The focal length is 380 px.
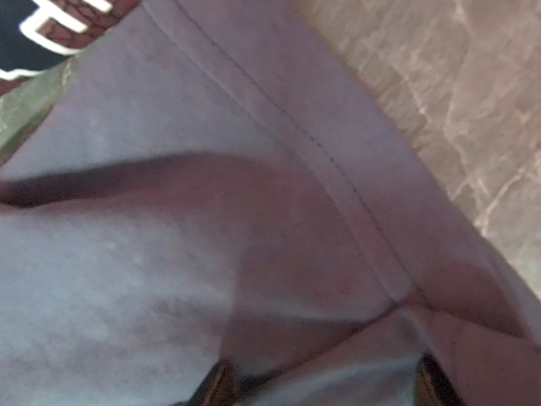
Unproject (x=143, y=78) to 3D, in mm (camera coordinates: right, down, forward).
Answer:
(-32, -30, 101)

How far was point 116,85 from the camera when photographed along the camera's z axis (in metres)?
0.103

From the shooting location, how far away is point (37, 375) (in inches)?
4.63

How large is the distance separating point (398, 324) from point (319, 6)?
76 mm

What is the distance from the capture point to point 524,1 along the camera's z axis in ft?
0.257

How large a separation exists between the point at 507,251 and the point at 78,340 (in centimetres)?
11.5

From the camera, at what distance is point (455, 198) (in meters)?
0.090

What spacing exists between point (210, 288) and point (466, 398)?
0.212 ft

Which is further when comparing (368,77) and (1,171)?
(1,171)

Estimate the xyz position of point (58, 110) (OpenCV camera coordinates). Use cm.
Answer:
(-5.6, -2.4, 10.9)

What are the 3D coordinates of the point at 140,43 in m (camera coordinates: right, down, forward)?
(-0.032, -0.038, 0.099)

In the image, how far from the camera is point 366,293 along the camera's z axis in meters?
0.094

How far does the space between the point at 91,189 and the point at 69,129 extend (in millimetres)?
16

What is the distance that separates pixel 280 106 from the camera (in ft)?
0.307

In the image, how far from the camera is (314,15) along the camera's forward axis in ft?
0.308

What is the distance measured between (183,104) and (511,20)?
0.082m

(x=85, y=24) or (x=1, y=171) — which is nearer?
(x=85, y=24)

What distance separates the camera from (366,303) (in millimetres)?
94

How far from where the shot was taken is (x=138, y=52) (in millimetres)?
100

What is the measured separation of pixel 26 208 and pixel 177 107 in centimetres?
5.2
